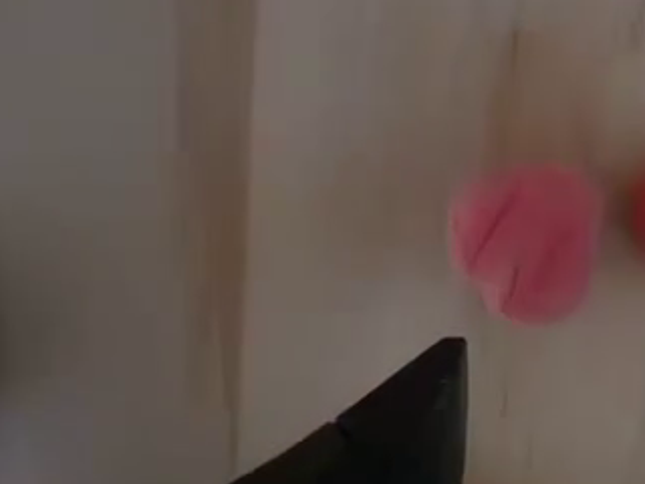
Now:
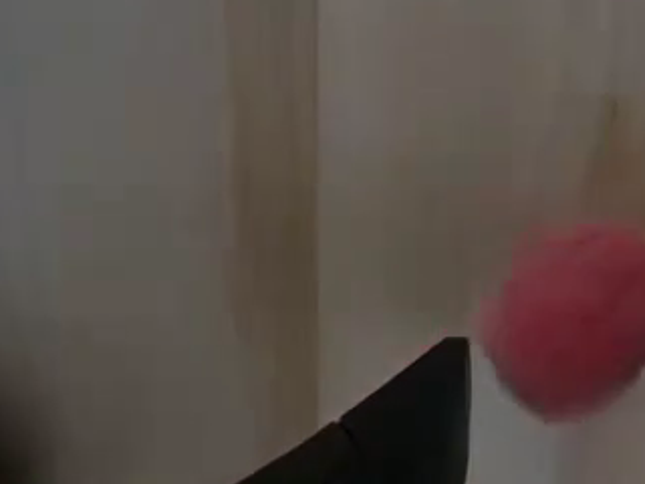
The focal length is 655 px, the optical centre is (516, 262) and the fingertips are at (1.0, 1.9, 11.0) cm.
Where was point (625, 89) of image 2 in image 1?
[529, 26]
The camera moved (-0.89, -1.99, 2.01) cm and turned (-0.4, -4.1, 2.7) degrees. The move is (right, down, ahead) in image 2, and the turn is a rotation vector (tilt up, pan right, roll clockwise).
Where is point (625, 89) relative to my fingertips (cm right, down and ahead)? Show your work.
Same point in image 1: (529, 26)
Lens distortion: small
Without the rotation = (529, 26) rotated by (0.4, 4.1, -2.7) degrees = (565, 19)
Disparity in y = 19 − 89 = -70 px
Pixels from centre = 19 − 262 = -243 px
Depth = (focal length × move down − pixels from centre × move ahead) / disparity = (655 × (-1.99) − (-243) × 2.01) / (-70) = (-1303.45 − (-488.43)) / (-70) = -815.02 / (-70) = 11.6 cm
Right of the camera = (x − centre x) × depth / focal length = (625 − 516) × 11.6 / 655 = 1.9 cm
Down from the camera = (y − centre y) × depth / focal length = (89 − 262) × 11.6 / 655 = -3.1 cm
From the fingertips = (right, down, depth) − fingertips = (1.9, -3.1, 11.6) − (1.0, 1.9, 11.0) = (0.9, -5.0, 0.6) cm
Between the fingers? no
